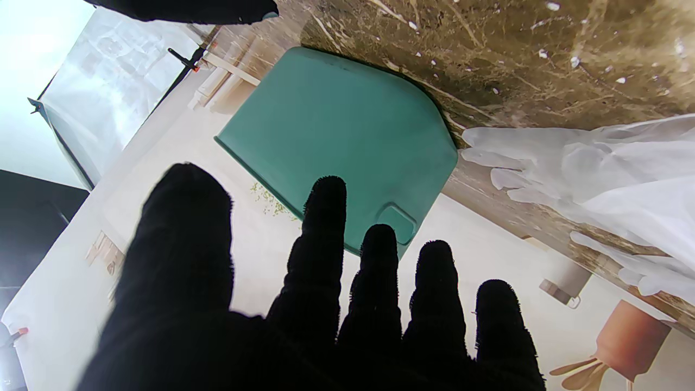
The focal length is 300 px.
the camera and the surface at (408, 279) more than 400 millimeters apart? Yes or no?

Yes.

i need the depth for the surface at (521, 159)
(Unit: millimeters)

247 millimeters or so.

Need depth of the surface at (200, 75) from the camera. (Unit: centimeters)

104 centimeters, roughly.

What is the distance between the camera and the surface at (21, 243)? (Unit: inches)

Around 92 inches.

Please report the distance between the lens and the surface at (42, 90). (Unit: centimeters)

Looks like 211 centimeters.

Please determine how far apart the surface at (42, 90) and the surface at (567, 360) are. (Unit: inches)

127 inches

